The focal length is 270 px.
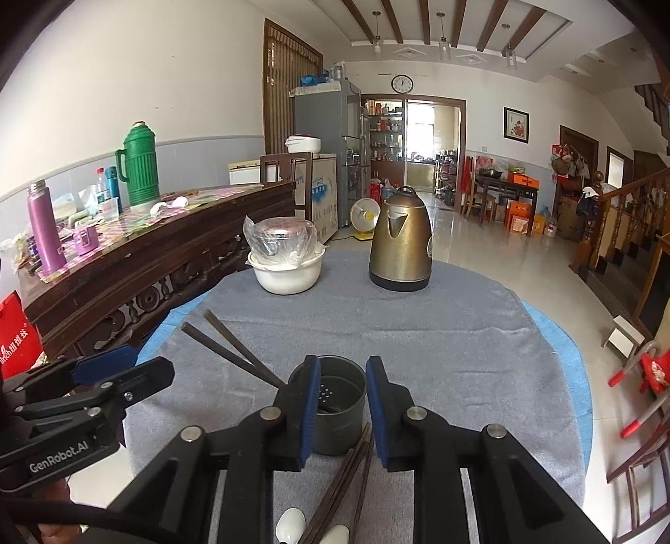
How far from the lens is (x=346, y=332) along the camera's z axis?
19.21 inches

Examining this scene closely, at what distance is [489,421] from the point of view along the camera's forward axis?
28.4 centimetres

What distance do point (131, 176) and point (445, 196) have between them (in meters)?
4.914

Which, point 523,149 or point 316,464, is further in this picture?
point 523,149

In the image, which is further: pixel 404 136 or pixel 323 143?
pixel 404 136

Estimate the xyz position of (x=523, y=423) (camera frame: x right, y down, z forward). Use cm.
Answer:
(27.7, 21.4, 26.5)

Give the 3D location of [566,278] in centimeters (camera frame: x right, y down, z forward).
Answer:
(240.9, 0.6, 198.8)

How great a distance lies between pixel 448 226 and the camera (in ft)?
11.028

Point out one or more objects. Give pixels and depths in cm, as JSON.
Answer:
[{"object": "metal cup", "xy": [331, 403], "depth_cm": 26.1}]

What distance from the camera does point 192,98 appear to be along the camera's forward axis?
4.689 ft

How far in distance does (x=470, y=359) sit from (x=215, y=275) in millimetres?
667

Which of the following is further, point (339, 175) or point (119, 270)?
point (339, 175)

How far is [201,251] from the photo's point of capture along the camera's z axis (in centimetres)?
64.1

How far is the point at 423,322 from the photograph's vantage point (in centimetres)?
50.8

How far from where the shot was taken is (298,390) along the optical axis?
9.4cm

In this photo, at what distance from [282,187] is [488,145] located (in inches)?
166.02

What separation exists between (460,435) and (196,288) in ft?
2.304

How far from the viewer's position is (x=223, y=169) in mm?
1950
